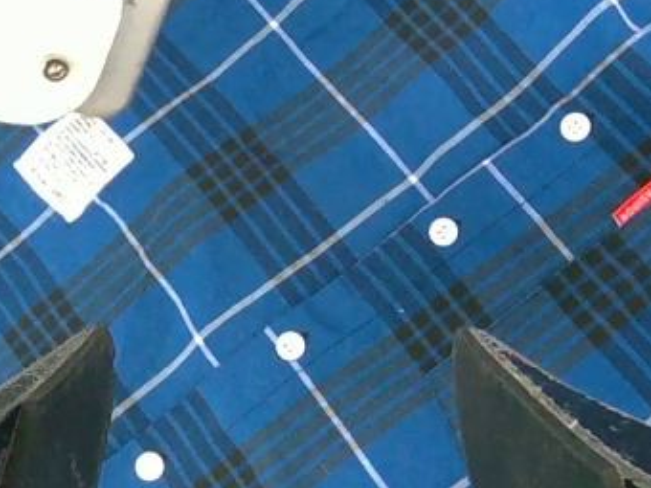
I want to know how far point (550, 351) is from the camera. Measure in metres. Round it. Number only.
0.32

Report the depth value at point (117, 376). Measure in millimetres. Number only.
350

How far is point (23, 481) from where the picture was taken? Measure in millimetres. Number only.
97

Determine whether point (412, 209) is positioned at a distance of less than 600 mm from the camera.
yes

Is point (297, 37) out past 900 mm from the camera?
no

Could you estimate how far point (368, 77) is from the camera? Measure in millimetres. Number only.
363

